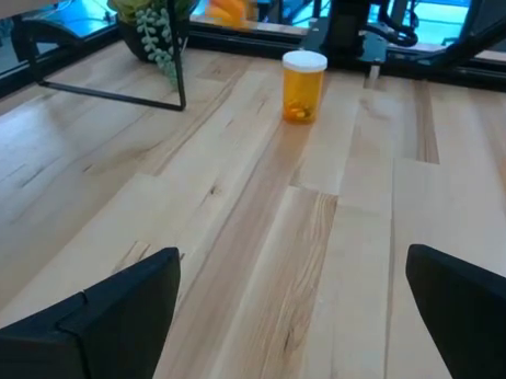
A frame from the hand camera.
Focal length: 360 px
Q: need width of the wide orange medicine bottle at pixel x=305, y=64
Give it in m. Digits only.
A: 0.039
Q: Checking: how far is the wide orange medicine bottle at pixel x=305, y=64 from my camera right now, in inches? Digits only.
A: 13.9
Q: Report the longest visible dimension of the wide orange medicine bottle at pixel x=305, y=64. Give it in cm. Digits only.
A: 7.5
